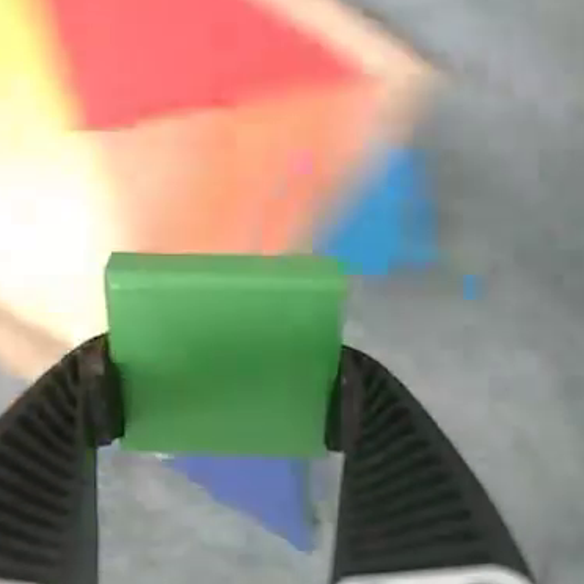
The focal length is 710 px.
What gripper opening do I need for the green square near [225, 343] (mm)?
36 mm
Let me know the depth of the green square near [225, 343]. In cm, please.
11.2 cm
